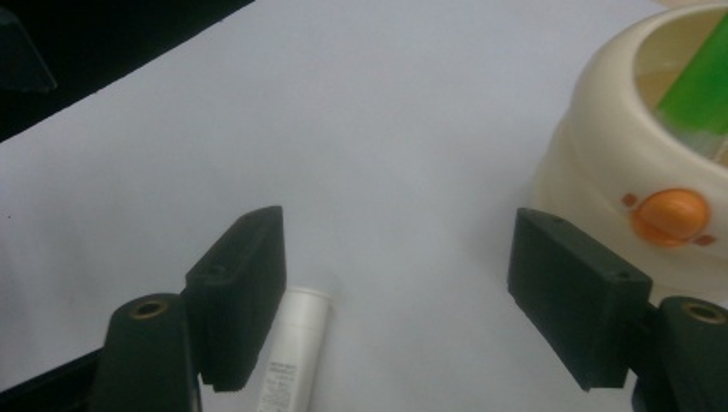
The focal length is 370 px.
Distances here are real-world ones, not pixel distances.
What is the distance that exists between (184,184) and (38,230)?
0.350ft

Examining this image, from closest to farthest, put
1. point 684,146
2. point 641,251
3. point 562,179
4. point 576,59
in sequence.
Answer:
point 684,146 → point 641,251 → point 562,179 → point 576,59

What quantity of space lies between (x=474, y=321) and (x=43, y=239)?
28.5cm

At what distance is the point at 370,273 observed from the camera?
209mm

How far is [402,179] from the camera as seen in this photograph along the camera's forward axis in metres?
0.235

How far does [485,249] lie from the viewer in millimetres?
206

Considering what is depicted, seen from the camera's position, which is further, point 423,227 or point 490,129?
point 490,129

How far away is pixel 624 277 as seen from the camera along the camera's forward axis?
0.069 m

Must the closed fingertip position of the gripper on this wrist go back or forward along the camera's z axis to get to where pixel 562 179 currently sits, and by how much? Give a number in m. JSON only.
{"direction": "forward", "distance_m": 0.048}

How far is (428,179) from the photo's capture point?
23.2 centimetres

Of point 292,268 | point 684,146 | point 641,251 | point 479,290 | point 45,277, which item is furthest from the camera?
point 45,277

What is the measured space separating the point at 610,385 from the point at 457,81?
0.233 meters

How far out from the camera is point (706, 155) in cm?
13.3

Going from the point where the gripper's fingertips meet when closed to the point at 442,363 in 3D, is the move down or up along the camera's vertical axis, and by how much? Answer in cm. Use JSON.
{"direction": "down", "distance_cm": 6.8}

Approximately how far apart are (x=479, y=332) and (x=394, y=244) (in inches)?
2.54

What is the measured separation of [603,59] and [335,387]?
0.183m

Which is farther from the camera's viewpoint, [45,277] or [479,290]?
[45,277]

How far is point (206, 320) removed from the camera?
0.215 feet

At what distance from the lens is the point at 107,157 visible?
0.280m

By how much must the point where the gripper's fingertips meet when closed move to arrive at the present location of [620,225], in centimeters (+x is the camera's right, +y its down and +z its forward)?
(8.6, -0.1, 2.4)

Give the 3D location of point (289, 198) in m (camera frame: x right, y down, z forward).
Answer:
(-0.047, -0.006, 0.240)

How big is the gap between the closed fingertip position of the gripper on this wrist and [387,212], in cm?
11.3

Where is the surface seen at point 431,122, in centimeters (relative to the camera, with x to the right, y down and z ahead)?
(4.7, -5.7, 25.2)

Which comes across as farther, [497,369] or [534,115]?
[534,115]

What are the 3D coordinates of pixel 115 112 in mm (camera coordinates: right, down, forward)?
(-202, -78, 303)

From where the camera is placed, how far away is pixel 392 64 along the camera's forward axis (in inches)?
11.20

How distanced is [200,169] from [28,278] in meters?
0.128
